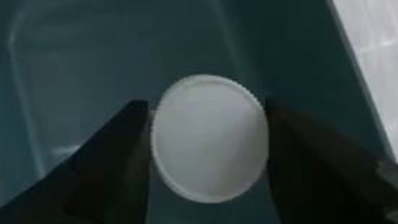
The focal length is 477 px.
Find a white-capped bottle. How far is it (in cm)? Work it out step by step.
Position in the image: (206, 138)
Opposite edges: (209, 74), (209, 202)
Span in the image = 202 − 74 = 128 px
True span ≈ 2.7 cm
Depth = focal length × true span ÷ span in the image = 477 × 2.7 ÷ 128 = 10.1 cm
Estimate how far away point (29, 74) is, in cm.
23.3
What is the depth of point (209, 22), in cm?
24.8
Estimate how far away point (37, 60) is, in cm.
23.5
